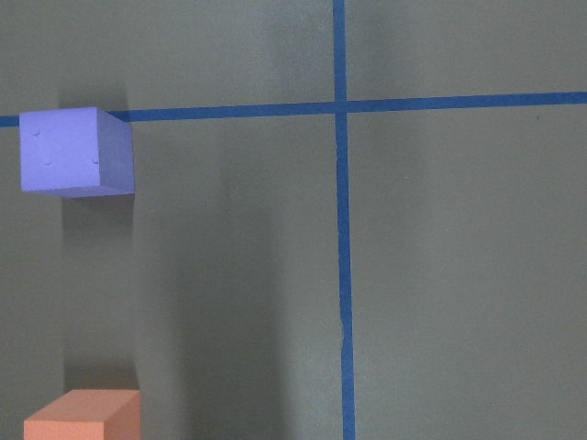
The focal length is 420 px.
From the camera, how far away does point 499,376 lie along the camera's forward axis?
355 mm

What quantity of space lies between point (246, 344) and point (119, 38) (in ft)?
0.963

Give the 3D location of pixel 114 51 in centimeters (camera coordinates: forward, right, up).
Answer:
(37.9, -16.1, 15.0)

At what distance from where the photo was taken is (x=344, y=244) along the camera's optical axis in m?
0.364

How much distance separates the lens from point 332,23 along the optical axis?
370 mm

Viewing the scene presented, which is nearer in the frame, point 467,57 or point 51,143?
point 51,143

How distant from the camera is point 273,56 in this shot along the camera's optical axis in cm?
37.1

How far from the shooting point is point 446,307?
35.9 cm

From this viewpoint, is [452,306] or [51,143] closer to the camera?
[51,143]

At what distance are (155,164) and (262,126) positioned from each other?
0.330 ft

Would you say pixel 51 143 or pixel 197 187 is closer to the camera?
pixel 51 143

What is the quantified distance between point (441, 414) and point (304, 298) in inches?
5.94

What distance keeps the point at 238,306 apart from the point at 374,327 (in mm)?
118

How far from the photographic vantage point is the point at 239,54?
0.373 m

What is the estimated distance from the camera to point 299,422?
362 mm

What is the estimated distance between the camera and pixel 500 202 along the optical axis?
1.178 feet

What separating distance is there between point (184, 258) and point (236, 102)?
0.144 metres

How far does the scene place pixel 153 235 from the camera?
372mm

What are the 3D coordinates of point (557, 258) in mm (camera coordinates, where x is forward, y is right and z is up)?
(355, 222, -33)

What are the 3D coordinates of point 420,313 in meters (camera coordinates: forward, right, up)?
(0.360, 0.108, -0.081)

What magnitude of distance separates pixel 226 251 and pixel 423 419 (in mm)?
220
